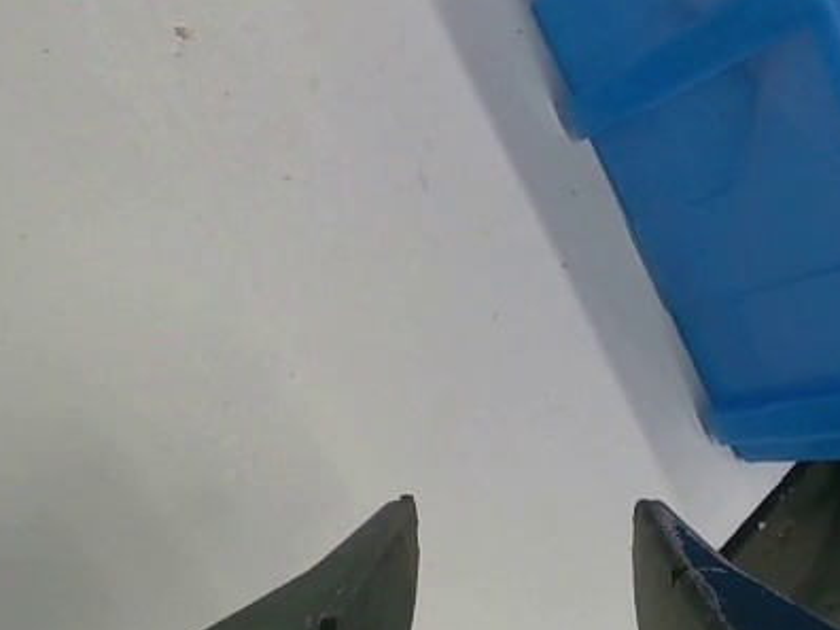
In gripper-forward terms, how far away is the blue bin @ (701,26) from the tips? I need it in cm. 18.2 cm
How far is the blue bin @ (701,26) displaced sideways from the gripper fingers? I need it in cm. right: 5.6 cm
